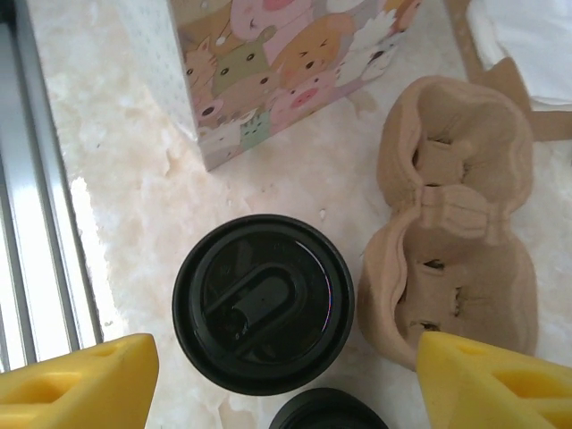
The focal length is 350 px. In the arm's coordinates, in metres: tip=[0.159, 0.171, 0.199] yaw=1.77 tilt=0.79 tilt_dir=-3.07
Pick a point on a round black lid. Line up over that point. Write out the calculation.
Round black lid: at (263, 295)
Spot straight below the gripper: (267, 345)
Offset right in the image ≈ -0.002 m
Offset up in the image ≈ 0.024 m
Image right, in the arm's axes = (cos(yaw), sin(yaw)) = (cos(1.77), sin(1.77)) = (-0.198, 0.980)
Image up, in the arm's axes = (-sin(yaw), cos(yaw)) = (-0.980, -0.198)
Move = offset right · image right + offset up · image up = -0.002 · (-0.198, 0.980) + 0.024 · (-0.980, -0.198) = (-0.023, -0.007) m
Goal = tip + move = (0.159, 0.171) + (-0.023, -0.007) = (0.136, 0.164) m
Distance to move = √((-0.023)² + (-0.007)²) = 0.024 m
Lined up to begin with (within 0.02 m)? 0.024 ≥ 0.02, so no
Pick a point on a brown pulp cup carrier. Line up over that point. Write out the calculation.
Brown pulp cup carrier: at (448, 268)
Spot straight below the gripper: (267, 345)
Offset right in the image ≈ 0.141 m
Offset up in the image ≈ 0.052 m
Image right, in the arm's axes = (cos(yaw), sin(yaw)) = (cos(1.77), sin(1.77)) = (-0.198, 0.980)
Image up, in the arm's axes = (-sin(yaw), cos(yaw)) = (-0.980, -0.198)
Move = offset right · image right + offset up · image up = 0.141 · (-0.198, 0.980) + 0.052 · (-0.980, -0.198) = (-0.079, 0.128) m
Goal = tip + move = (0.159, 0.171) + (-0.079, 0.128) = (0.080, 0.299) m
Distance to move = √((-0.079)² + 0.128²) = 0.150 m
Lined up to begin with (within 0.02 m)? 0.150 ≥ 0.02, so no
